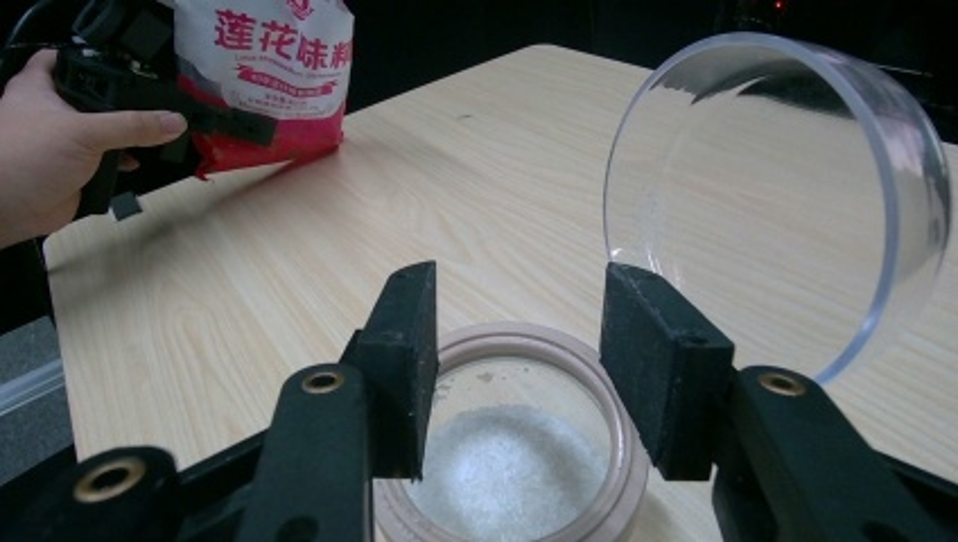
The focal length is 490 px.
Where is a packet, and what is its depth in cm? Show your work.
Position in the image: (265, 50)
Edges: (184, 89), (346, 89)
Apparent span = 346 - 184 = 162 px
Actual span ≈ 12.0 cm
Distance = focal length × actual span / apparent span = 490 × 12.0 / 162 = 36.3 cm
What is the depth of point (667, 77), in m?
0.118
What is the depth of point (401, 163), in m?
0.449
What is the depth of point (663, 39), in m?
1.451
